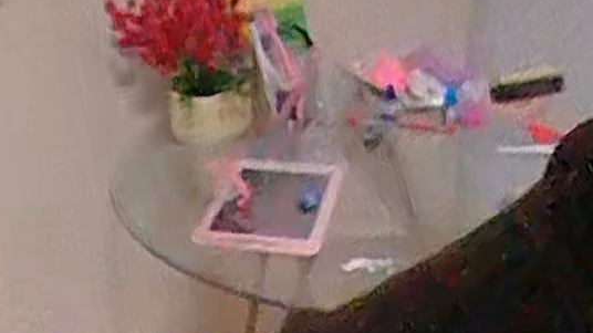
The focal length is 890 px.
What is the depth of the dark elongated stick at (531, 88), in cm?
118.4
